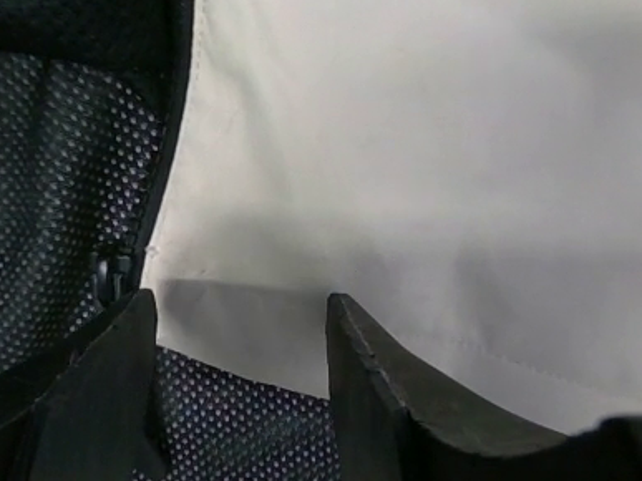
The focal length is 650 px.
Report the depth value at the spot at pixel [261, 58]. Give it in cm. 13.7 cm
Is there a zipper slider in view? yes
